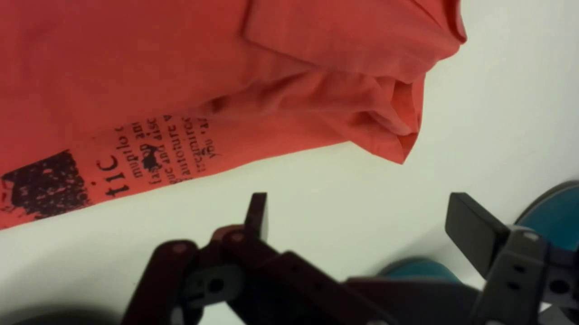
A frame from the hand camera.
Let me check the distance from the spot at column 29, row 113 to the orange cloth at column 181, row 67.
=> It comes to 6.6 centimetres.
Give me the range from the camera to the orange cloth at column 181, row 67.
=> It's 15.6 centimetres away.
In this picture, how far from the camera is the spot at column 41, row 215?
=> Roughly 18.1 centimetres from the viewpoint.
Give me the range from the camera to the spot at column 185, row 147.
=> The spot at column 185, row 147 sits about 18.5 centimetres away.
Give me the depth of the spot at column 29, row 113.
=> That's 14.0 centimetres.
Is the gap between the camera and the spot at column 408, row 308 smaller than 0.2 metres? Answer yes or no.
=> Yes.
